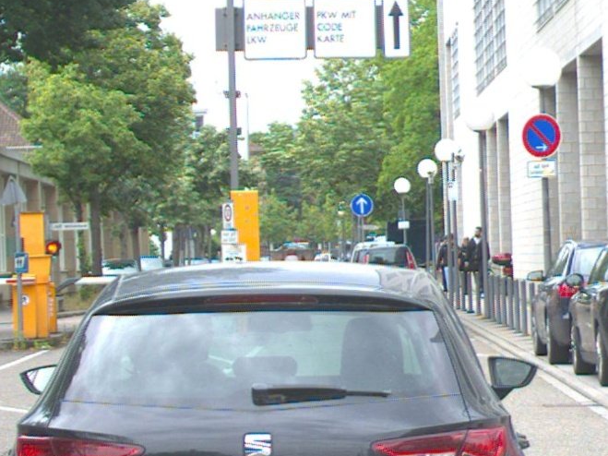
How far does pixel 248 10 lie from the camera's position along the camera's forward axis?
2048 inches

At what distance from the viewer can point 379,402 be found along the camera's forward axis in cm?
934

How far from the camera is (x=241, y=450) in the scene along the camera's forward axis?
923 cm

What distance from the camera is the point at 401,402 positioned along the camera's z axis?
9360 millimetres

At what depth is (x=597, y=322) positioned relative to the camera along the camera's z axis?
34.2 metres

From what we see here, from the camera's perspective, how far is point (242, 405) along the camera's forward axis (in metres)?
9.26

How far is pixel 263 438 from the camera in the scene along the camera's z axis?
9.26m

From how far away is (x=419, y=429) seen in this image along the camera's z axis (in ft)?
30.5

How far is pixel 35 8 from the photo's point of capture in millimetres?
62168
